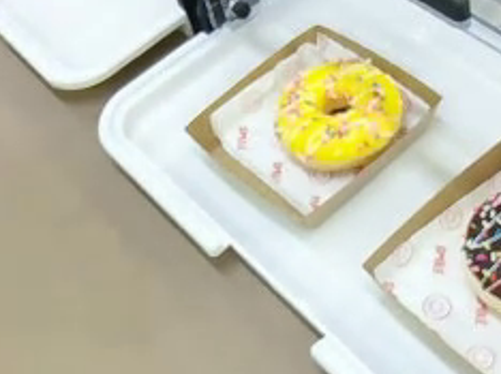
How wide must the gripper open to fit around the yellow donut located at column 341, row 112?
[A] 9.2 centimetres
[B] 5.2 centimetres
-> [A] 9.2 centimetres
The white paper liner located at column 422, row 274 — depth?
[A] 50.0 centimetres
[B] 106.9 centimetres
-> [A] 50.0 centimetres
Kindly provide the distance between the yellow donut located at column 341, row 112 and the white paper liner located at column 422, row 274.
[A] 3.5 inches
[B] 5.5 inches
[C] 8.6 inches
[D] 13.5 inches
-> [B] 5.5 inches
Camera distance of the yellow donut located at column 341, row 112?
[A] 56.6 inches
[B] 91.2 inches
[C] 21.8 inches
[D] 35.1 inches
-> [C] 21.8 inches
